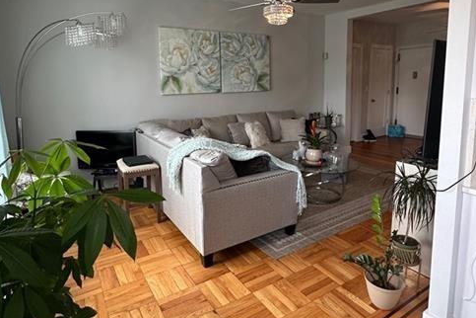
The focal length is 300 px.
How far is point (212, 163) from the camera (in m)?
2.123
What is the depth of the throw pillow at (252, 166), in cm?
235.0
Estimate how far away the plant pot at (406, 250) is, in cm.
191.0
